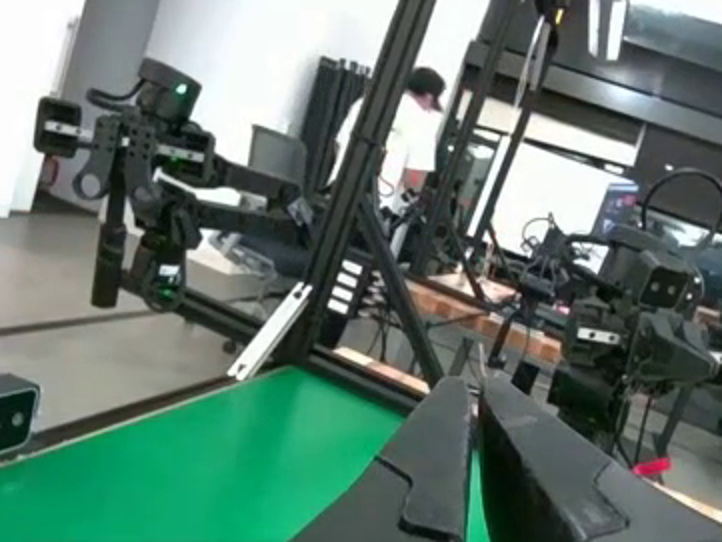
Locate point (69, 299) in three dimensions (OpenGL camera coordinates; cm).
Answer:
(-128.7, -13.0, -304.3)

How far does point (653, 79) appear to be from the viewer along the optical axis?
4.08m

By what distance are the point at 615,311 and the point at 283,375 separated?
1.293ft

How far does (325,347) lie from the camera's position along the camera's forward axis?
850 mm

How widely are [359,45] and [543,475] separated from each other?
406.7 centimetres

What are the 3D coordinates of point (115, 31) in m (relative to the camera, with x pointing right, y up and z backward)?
(-1.425, 1.398, -4.062)

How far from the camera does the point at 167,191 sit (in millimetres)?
871

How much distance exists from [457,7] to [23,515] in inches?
147.24

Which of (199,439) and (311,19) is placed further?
(311,19)

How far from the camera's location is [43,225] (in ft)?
13.57

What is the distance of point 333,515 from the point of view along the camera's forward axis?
0.06 m

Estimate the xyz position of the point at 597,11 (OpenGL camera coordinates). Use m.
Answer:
(1.352, 1.484, -3.709)

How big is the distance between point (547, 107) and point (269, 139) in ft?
6.39

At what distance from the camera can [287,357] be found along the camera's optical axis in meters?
0.82

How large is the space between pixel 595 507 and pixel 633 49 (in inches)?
182.25

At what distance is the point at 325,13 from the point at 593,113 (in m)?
1.79

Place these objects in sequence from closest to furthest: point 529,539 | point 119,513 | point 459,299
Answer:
point 529,539 → point 119,513 → point 459,299

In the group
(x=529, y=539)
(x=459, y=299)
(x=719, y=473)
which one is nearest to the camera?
(x=529, y=539)

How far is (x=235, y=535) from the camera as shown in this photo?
439 millimetres

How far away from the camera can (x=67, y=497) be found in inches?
16.78

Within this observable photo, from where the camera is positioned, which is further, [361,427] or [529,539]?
[361,427]

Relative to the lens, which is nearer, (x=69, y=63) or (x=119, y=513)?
(x=119, y=513)

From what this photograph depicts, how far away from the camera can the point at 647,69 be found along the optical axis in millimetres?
4089
